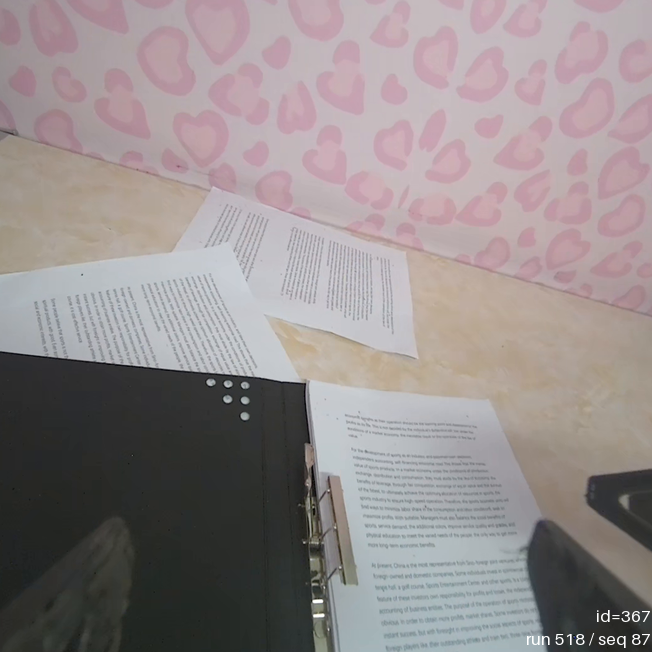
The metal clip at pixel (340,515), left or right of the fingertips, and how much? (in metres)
0.014 m right
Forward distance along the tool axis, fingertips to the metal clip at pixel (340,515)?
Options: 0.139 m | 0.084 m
0.139 m
